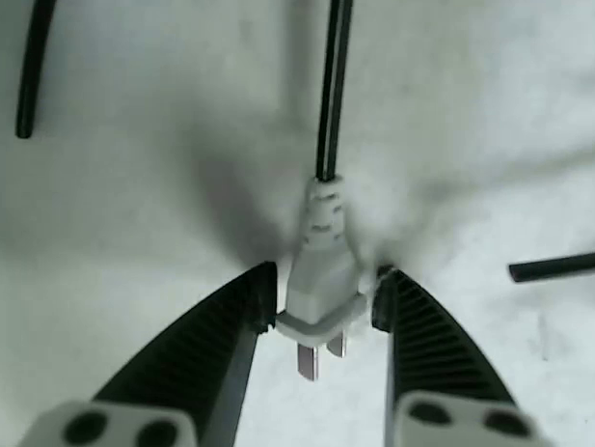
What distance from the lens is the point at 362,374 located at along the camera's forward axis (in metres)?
0.143

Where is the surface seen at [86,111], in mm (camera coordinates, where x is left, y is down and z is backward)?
(51, -27, -105)

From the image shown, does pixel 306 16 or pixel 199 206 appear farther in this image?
pixel 199 206

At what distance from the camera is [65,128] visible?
10.7 centimetres

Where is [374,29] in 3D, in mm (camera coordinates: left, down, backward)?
(-17, -43, -97)

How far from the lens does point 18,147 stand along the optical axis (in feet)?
0.357

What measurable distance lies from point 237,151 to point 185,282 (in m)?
0.043

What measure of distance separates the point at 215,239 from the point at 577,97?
3.80 inches

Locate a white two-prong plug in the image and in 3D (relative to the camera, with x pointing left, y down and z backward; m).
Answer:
(322, 271), at (-0.006, 0.012, -0.113)

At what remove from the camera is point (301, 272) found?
0.114 m

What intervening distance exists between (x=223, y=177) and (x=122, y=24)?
0.041 meters

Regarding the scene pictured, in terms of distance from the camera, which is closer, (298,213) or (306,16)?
(306,16)

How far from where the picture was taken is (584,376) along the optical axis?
141 mm

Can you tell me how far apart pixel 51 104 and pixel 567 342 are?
0.519 feet

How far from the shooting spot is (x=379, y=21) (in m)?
0.096

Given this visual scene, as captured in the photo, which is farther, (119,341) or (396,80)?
(119,341)

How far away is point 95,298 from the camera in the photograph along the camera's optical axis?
0.130 meters

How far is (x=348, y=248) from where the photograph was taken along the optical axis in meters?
0.117
